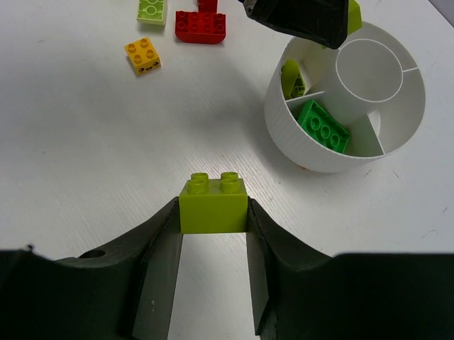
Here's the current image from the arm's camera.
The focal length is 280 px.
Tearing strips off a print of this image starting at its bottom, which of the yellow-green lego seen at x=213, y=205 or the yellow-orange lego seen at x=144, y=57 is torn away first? the yellow-green lego
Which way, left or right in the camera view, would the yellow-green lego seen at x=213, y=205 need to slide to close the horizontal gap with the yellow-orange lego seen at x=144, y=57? left
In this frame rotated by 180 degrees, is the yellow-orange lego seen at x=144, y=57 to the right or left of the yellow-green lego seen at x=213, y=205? right
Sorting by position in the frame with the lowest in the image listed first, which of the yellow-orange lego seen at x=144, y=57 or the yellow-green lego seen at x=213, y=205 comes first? the yellow-green lego
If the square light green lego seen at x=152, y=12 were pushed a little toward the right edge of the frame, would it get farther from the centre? no
